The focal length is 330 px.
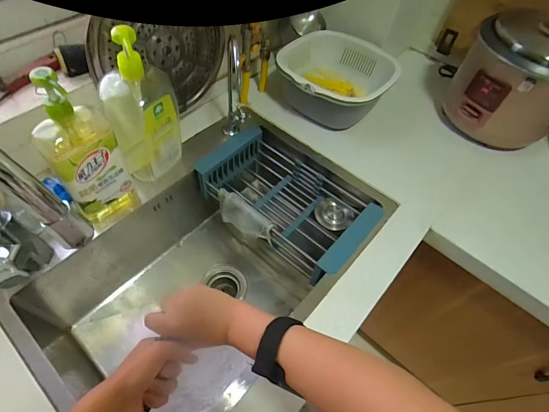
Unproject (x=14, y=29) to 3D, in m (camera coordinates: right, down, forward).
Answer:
(-0.466, -0.316, 0.572)

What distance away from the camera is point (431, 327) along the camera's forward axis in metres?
1.022

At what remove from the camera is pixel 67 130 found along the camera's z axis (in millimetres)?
466

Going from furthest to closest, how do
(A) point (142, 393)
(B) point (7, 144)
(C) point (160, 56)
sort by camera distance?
(C) point (160, 56) > (B) point (7, 144) > (A) point (142, 393)

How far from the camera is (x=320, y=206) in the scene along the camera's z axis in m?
0.722

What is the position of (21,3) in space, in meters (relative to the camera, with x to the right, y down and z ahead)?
(-0.447, -0.357, 0.565)

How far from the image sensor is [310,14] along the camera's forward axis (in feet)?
2.704

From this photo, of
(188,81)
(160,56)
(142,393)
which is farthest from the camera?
(188,81)

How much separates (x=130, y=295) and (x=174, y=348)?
406mm

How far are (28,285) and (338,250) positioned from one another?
1.738 ft

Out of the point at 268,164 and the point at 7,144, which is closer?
the point at 7,144

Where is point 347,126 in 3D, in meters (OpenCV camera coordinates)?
(0.176, -0.195, 0.804)

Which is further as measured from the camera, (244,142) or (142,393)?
(244,142)

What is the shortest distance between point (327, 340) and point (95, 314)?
56.9 centimetres

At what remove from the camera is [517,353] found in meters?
0.782

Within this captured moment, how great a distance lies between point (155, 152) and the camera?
59.4 cm

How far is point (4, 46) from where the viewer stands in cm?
53.8

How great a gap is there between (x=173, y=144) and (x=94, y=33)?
0.214m

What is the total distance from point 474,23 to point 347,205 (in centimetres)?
57.7

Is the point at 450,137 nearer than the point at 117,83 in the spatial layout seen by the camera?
No

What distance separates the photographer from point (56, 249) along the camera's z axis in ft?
1.816

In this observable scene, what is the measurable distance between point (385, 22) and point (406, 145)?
0.301m

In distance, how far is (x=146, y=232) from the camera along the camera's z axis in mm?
691
